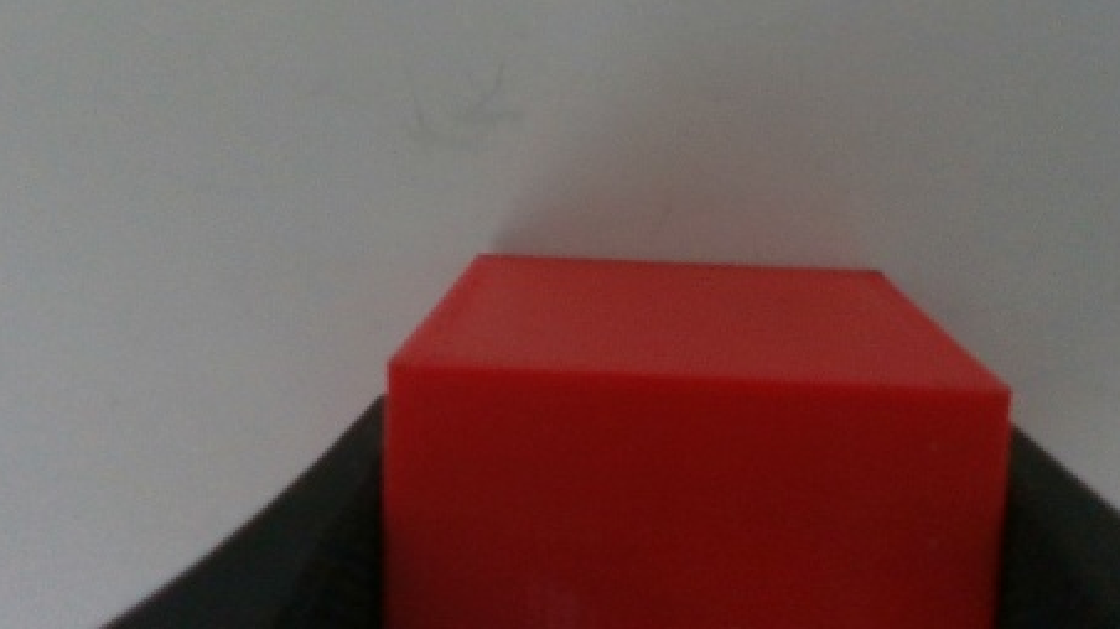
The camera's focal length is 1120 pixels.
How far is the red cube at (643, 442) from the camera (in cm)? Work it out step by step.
Actual size ~ 5.3 cm
Edge pixels: (385, 442), (1007, 442)
Size in the image = 1007 - 385 = 622 px
Distance from the camera = focal length * actual size / size in the image = 1120 * 5.3 / 622 = 9.5 cm
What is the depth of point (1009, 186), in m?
0.14
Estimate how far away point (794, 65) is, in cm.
14.2
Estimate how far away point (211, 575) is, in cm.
8.0
